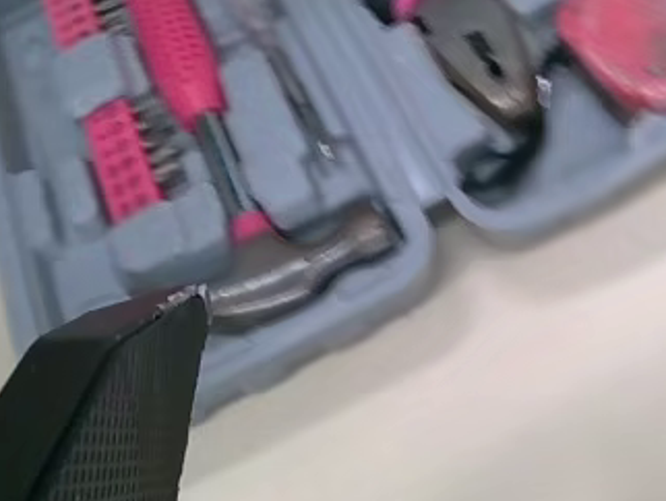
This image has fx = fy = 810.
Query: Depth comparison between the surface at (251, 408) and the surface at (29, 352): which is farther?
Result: The surface at (251, 408)
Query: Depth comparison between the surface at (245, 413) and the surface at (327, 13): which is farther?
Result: The surface at (327, 13)
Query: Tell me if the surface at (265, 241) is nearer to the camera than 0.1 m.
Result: No
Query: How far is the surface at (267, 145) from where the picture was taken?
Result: 0.246 m
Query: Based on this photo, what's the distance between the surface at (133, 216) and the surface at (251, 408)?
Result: 0.069 m
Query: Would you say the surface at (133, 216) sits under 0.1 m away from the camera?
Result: No
